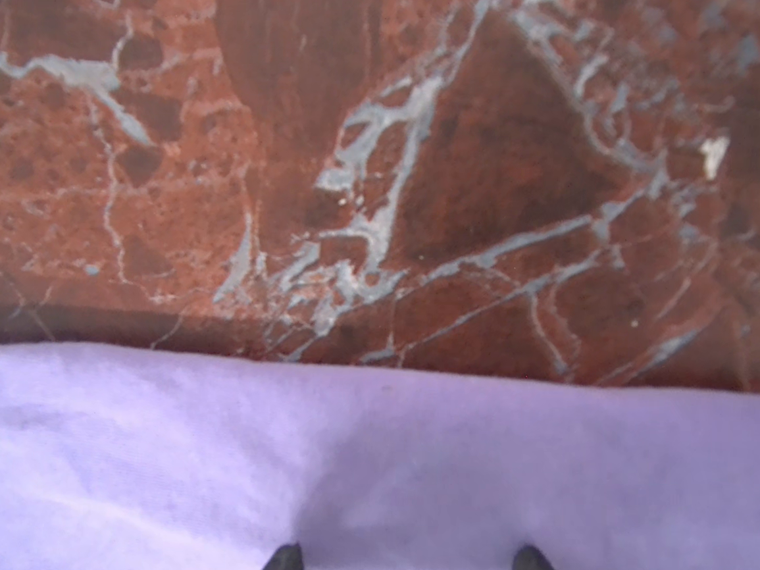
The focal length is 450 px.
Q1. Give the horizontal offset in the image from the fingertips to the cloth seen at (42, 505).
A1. left: 3.4 in

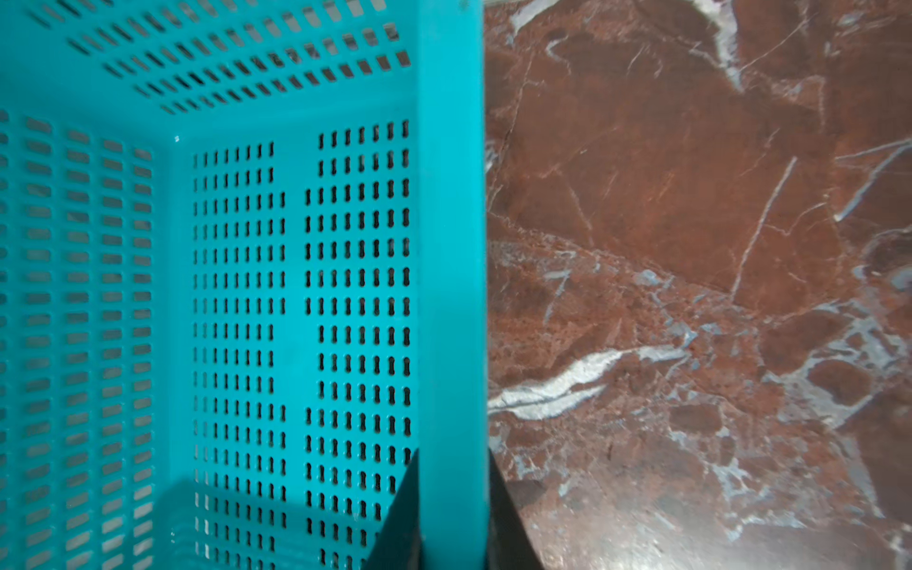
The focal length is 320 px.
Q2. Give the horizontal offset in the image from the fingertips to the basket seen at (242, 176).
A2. left: 4.8 in

